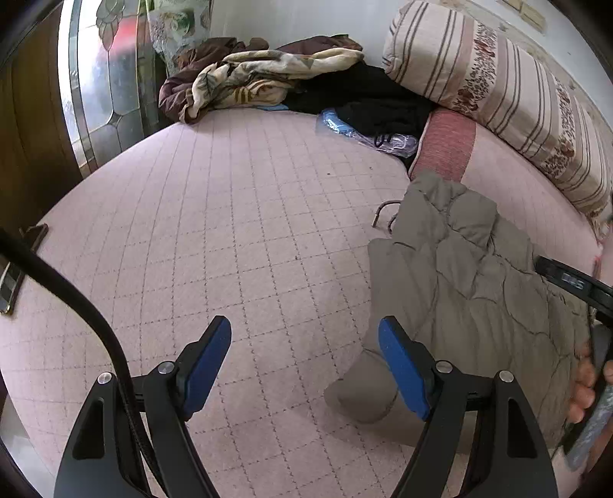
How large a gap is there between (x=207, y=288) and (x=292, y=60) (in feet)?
1.675

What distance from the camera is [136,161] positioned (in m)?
0.327

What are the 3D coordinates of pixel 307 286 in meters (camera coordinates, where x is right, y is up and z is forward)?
(0.002, -0.031, 0.245)

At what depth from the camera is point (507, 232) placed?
0.226m

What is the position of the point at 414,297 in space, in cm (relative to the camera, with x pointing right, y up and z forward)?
(8.0, -3.0, 15.9)

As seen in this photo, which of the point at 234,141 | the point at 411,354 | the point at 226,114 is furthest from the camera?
the point at 226,114

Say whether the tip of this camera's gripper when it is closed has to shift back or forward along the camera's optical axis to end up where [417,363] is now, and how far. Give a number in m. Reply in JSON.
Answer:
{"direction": "back", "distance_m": 0.057}

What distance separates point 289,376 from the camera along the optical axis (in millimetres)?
184

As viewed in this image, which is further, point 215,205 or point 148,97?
point 148,97

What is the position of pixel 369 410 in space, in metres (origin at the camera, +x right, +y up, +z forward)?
(0.044, -0.107, 0.135)

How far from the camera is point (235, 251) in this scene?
0.254 meters

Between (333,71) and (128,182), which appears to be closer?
(128,182)

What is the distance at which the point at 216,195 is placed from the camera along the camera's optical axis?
30.4 cm

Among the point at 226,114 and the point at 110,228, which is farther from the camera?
the point at 226,114

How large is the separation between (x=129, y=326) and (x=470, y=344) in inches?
11.73

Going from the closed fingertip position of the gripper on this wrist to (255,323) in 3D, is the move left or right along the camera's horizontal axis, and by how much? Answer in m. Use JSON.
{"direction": "left", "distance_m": 0.046}

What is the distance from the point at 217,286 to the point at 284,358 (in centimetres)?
9.6

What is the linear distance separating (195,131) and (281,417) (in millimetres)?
512

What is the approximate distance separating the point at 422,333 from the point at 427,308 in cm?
2.2

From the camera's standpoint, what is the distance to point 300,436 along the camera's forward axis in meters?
0.152

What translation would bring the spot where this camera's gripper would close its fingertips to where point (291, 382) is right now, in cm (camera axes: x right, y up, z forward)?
(-1.2, -7.3, 5.1)

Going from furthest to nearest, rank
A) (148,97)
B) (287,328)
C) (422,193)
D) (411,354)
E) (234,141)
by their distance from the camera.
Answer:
(148,97) > (234,141) > (422,193) > (287,328) > (411,354)

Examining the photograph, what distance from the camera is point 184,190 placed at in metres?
0.298

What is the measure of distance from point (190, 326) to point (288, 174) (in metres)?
0.272

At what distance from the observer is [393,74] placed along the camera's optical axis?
41.0 cm

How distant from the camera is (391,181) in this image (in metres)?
0.427

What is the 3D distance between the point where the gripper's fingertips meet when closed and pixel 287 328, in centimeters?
8.9
